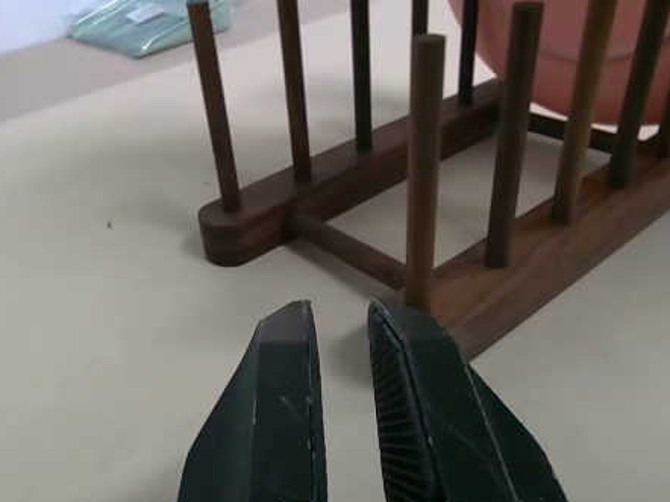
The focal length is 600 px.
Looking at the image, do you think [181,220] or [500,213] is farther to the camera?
[181,220]

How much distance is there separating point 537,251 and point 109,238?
6.76 inches

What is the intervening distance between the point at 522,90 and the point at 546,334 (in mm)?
78

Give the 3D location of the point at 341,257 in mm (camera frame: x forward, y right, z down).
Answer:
(223, 2, 2)

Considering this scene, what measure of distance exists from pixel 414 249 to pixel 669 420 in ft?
0.267

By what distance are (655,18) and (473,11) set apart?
4.04 inches

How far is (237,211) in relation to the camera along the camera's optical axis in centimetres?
23.7

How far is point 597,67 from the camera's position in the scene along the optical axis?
0.188m

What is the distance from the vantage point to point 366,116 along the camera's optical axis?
0.268m

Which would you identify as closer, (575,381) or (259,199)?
(575,381)

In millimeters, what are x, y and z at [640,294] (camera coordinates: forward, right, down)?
(213, 104, 15)

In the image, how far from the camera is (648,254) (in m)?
0.233

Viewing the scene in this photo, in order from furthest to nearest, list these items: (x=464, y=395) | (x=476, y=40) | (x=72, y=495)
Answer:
(x=476, y=40), (x=72, y=495), (x=464, y=395)

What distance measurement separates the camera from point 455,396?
2.81 inches

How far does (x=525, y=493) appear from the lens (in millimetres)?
63

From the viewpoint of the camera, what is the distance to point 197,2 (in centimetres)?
20.0

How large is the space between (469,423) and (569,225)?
0.166 meters

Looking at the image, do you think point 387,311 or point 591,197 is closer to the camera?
point 387,311

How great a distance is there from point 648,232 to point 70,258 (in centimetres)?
23.3

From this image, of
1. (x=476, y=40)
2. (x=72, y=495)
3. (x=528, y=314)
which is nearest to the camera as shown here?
(x=72, y=495)

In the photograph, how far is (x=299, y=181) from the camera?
254 millimetres

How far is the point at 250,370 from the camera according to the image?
7.5cm

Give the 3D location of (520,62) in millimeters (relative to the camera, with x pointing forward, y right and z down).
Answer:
(164, 49, -50)
